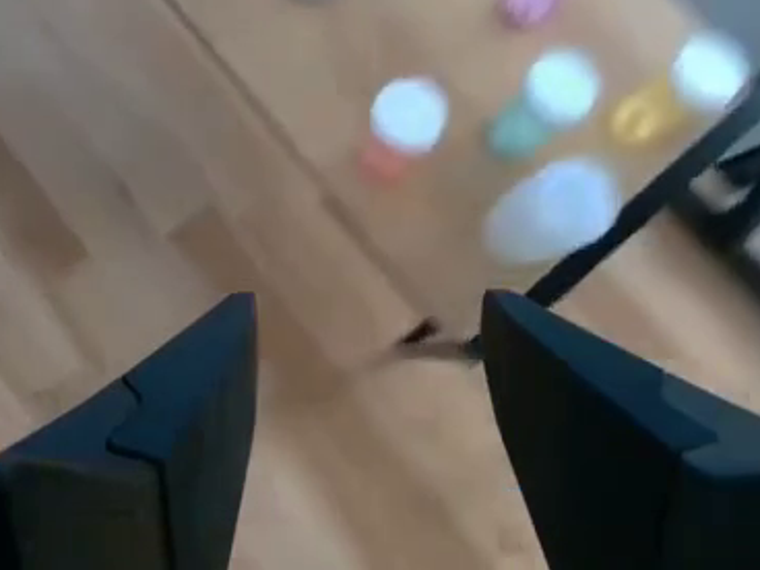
Q: Is a leftward move in the image the correct choice for getting from the white bottle at (558,209) to the white cap at (412,106)?
A: yes
Q: The arm sets a ruler down so it separates the white bottle at (558,209) from the white cap at (412,106). Which side of the ruler is the white cap at (412,106) on in the image, left or right?
A: left
